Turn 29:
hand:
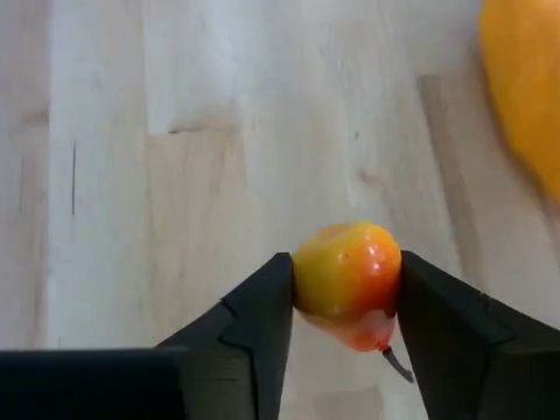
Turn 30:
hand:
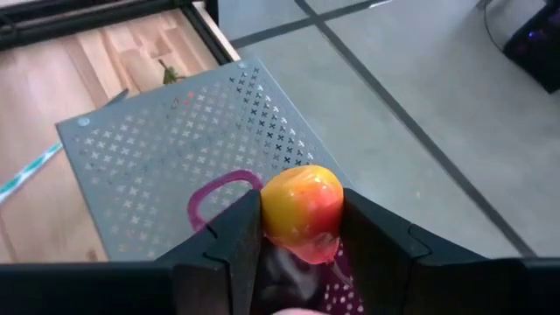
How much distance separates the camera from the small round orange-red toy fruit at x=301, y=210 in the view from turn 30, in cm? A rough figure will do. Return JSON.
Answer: {"result_cm": 9}
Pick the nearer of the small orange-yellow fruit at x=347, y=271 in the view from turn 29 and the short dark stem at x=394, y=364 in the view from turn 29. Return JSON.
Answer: {"result": "small orange-yellow fruit"}
